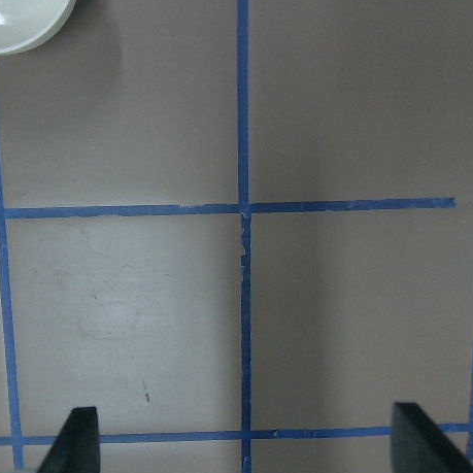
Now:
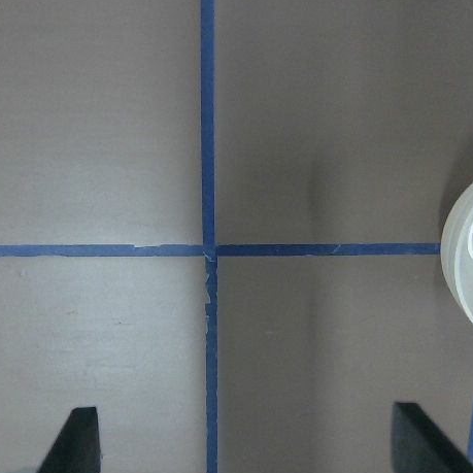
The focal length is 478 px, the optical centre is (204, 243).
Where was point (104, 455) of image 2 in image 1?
[151, 399]
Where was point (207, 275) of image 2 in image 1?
[242, 230]
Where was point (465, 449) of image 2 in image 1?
[470, 386]
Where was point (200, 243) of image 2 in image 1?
[236, 202]
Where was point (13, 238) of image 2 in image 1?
[78, 201]
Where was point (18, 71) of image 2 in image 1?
[87, 61]
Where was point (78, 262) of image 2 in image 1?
[132, 220]
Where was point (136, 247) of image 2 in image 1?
[182, 207]
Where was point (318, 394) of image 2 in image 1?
[339, 336]
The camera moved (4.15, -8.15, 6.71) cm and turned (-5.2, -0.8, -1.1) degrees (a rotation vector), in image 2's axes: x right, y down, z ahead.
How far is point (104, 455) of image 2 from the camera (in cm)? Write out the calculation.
Match in image 1: (151, 399)
Lens distortion: small
Corrected for the turn = (151, 399) rotated by (5.2, 0.8, 1.1) degrees = (156, 351)
Disparity in y = 351 − 455 = -104 px
Pixels from centre = 351 − 243 = 108 px
Depth = (focal length × move down − pixels from centre × move ahead) ÷ disparity = (478 × (-8.15) − 108 × 6.71) ÷ (-104) = (-3895.7 − 724.68) ÷ (-104) = -4620.38 ÷ (-104) = 44.4 cm
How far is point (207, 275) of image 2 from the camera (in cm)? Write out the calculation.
Match in image 1: (242, 230)
Lens distortion: small
Corrected for the turn = (242, 230) rotated by (5.2, 0.8, 1.1) degrees = (250, 187)
Disparity in y = 187 − 275 = -88 px
Pixels from centre = 187 − 243 = -56 px
Depth = (focal length × move down − pixels from centre × move ahead) ÷ disparity = (478 × (-8.15) − (-56) × 6.71) ÷ (-88) = (-3895.7 − (-375.76)) ÷ (-88) = -3519.94 ÷ (-88) = 40.0 cm
